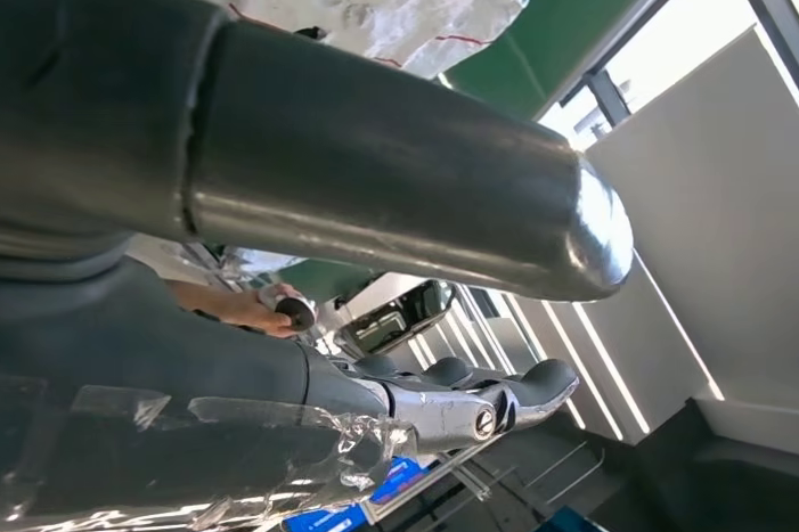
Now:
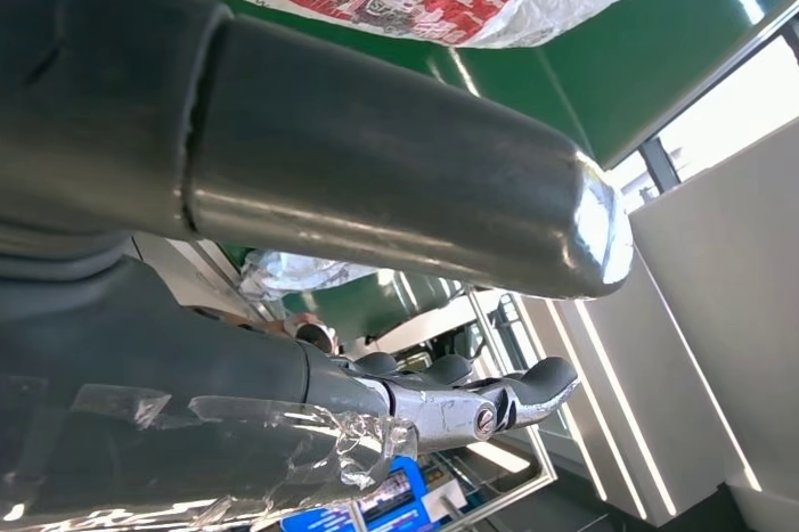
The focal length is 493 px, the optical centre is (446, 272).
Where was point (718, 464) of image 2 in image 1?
[685, 383]
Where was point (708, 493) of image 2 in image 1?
[677, 409]
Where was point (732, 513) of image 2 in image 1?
[699, 423]
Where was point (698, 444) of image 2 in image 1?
[666, 367]
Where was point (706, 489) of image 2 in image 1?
[675, 406]
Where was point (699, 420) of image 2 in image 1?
[665, 345]
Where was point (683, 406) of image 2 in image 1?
[649, 332]
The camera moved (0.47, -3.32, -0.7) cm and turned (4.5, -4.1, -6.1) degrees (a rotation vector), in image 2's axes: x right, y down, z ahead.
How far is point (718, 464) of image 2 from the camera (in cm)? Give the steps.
In image 1: (685, 383)
Lens distortion: small
Without the rotation = (685, 383) rotated by (-4.5, 4.1, 6.1) degrees = (720, 458)
Disparity in y = 458 - 464 = -6 px, too small to triangulate
Depth by eye ≈ 226.3 cm
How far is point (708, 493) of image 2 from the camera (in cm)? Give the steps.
In image 1: (677, 409)
Lens distortion: small
Without the rotation = (677, 409) rotated by (-4.5, 4.1, 6.1) degrees = (710, 485)
Disparity in y = 485 - 493 = -8 px, too small to triangulate
Depth by eye ≈ 225.0 cm
